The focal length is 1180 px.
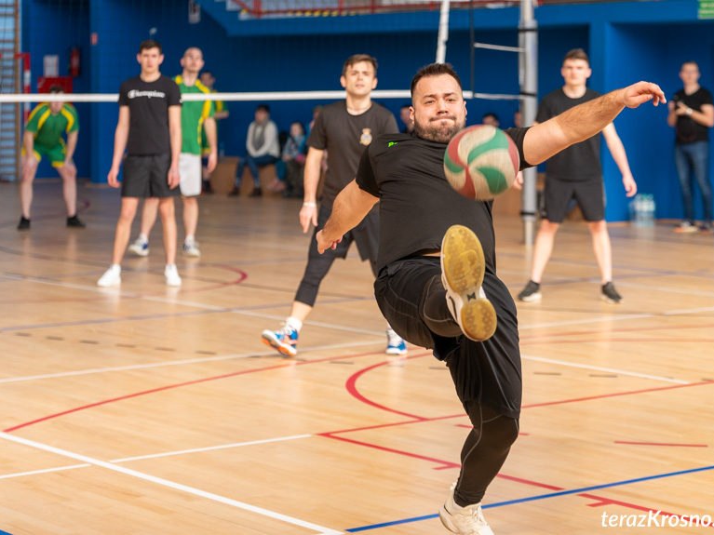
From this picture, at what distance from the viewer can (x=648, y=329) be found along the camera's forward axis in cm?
805

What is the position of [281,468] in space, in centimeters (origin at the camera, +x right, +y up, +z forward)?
(-30, -81, 472)

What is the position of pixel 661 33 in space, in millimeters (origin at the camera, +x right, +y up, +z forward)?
(4281, 3300, 16610)

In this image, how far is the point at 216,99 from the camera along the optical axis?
1145 centimetres

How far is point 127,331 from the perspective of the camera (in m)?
7.86

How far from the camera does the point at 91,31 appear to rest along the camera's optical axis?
908 inches

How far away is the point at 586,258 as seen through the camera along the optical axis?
40.2ft

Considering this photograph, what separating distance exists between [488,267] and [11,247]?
32.2 ft

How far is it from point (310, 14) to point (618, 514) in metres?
16.0

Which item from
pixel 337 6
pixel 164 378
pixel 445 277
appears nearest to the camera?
pixel 445 277

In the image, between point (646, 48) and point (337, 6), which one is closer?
point (646, 48)

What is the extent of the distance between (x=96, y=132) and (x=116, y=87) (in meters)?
1.00

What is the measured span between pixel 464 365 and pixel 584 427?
1890mm

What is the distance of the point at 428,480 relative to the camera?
4575 millimetres

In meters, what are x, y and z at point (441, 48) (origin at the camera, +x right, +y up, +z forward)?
(0.84, 2.18, 11.74)

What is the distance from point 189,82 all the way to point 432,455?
787cm

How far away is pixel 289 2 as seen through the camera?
2077 cm

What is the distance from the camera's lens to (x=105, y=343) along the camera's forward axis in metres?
7.44

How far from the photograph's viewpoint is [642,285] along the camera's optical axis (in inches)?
403

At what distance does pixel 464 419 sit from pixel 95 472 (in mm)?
1814

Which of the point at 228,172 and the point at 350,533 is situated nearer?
the point at 350,533

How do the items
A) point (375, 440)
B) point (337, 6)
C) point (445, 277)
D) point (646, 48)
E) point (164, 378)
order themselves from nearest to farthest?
point (445, 277), point (375, 440), point (164, 378), point (646, 48), point (337, 6)
